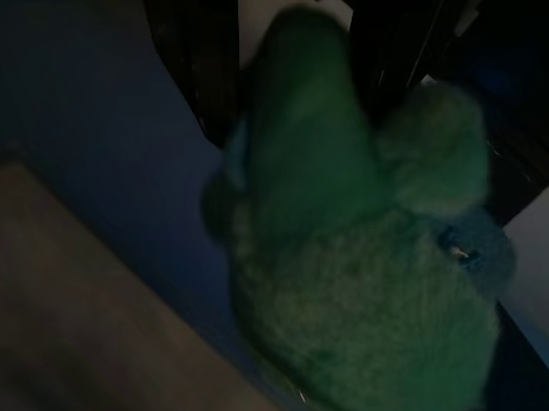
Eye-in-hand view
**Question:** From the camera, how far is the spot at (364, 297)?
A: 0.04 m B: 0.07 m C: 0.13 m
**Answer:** B

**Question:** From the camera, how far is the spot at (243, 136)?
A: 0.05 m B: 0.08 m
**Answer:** B

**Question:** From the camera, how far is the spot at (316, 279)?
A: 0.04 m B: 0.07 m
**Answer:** B

